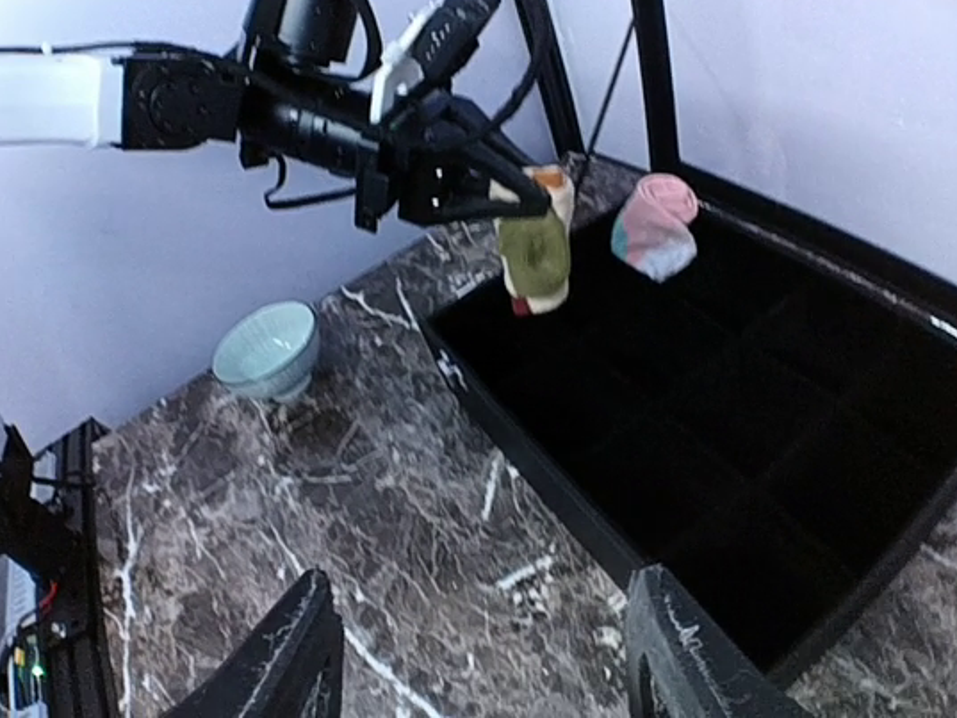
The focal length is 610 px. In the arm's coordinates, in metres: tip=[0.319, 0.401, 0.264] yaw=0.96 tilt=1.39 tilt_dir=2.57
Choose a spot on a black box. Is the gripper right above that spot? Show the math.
Black box: pixel (761, 423)
Spot straight below the gripper: below the image
Error right in the image ≈ 0.116 m
Error up in the image ≈ 0.176 m
Image right, in the arm's axes = (cos(yaw), sin(yaw)) = (cos(0.96), sin(0.96)) = (0.574, 0.819)
Image up, in the arm's axes = (-sin(yaw), cos(yaw)) = (-0.819, 0.574)
Move = error right × image right + error up × image up = 0.116 × (0.574, 0.819) + 0.176 × (-0.819, 0.574) = (-0.078, 0.196) m
New position = tip + move = (0.319, 0.401) + (-0.078, 0.196) = (0.241, 0.597) m
Length of the move = √((-0.078)² + 0.196²) = 0.211 m
Lined up (within 0.02 m)? 0.211 ≥ 0.02, so no
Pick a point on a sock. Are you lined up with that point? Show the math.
Sock: pixel (651, 237)
Spot straight below the gripper: below the image
Error right in the image ≈ 0.088 m
Error up in the image ≈ 0.347 m
Image right, in the arm's axes = (cos(yaw), sin(yaw)) = (cos(0.96), sin(0.96)) = (0.574, 0.819)
Image up, in the arm's axes = (-sin(yaw), cos(yaw)) = (-0.819, 0.574)
Move = error right × image right + error up × image up = 0.088 × (0.574, 0.819) + 0.347 × (-0.819, 0.574) = (-0.234, 0.271) m
New position = tip + move = (0.319, 0.401) + (-0.234, 0.271) = (0.085, 0.672) m
Length of the move = √((-0.234)² + 0.271²) = 0.358 m
Lined up (within 0.02 m)? 0.358 ≥ 0.02, so no
